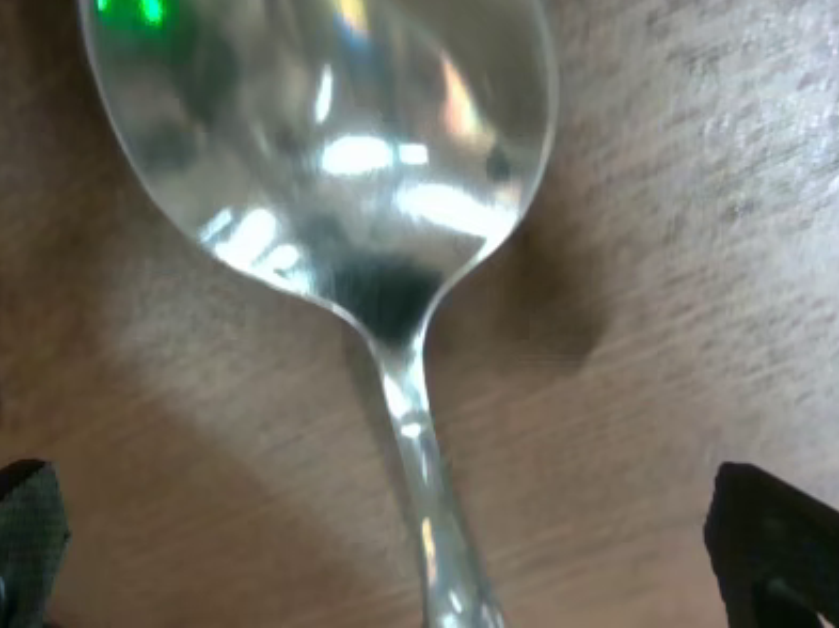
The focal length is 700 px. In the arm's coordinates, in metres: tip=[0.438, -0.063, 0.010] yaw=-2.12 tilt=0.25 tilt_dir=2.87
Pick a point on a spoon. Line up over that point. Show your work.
Spoon: pixel (321, 50)
Where the gripper would land: (369, 395)
Gap right in the picture ≈ -0.004 m
Gap up in the picture ≈ 0.058 m
Picture right, in the arm's axes = (cos(yaw), sin(yaw)) = (cos(-2.12), sin(-2.12)) = (-0.522, -0.853)
Picture up, in the arm's axes = (-sin(yaw), cos(yaw)) = (0.853, -0.522)
Move = gap right * picture right + gap up * picture up = -0.004 * (-0.522, -0.853) + 0.058 * (0.853, -0.522) = (0.052, -0.027) m
Target = tip + move = (0.438, -0.063) + (0.052, -0.027) = (0.490, -0.090) m
Length of the move = sqrt(0.052^2 + (-0.027)^2) = 0.059 m
Lined up to begin with (within 0.02 m)? 0.059 >= 0.02, so no
